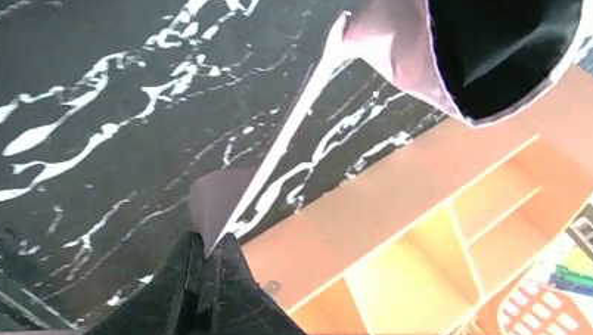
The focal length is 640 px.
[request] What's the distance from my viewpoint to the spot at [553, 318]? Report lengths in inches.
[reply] Roughly 23.1 inches from the viewpoint.
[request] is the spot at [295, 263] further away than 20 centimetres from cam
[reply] yes
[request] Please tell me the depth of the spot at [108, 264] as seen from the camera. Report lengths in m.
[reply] 0.251 metres from the camera.
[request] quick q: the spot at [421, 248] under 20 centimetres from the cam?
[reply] no
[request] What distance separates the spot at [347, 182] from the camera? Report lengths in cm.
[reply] 36.4 centimetres.
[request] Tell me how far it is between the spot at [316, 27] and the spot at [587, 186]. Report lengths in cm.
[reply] About 23.9 centimetres apart.
